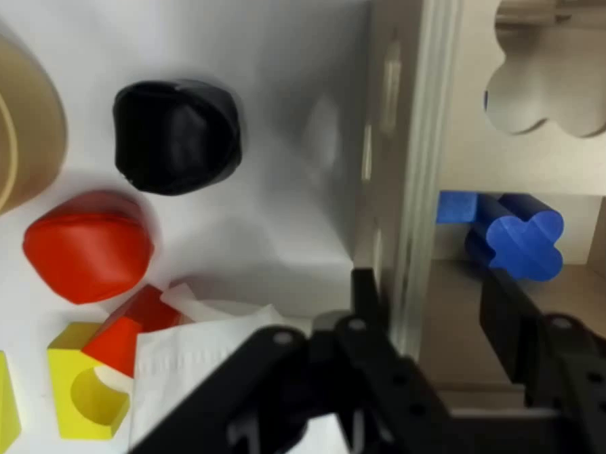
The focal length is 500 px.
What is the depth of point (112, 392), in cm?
30.2
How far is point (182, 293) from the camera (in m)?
0.265
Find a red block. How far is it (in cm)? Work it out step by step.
Position in the image: (89, 251)
Edges: (86, 303), (88, 211)
Apparent size = √((88 − 86)² + (303 − 211)²) = 92 px
True size ≈ 4.6 cm
Depth = focal length × true size ÷ apparent size = 500 × 4.6 ÷ 92 = 25.0 cm
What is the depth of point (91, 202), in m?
0.249
